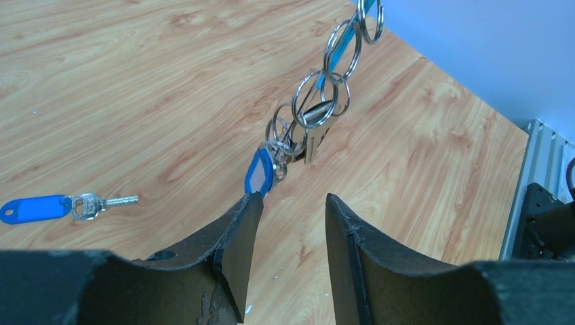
Question: What's the horizontal offset of the blue segment at 45,208 from the tool tip in this view?
1: right by 8.3 inches 2: left by 8.3 inches
Answer: 2: left by 8.3 inches

Question: How far is the key at 94,204 from my fingertips?
1: 4.4 inches 2: 8.4 inches
Answer: 2: 8.4 inches

Question: Need depth of the blue segment at 45,208 from the camera.
1: 9.8 inches 2: 20.2 inches
Answer: 1: 9.8 inches

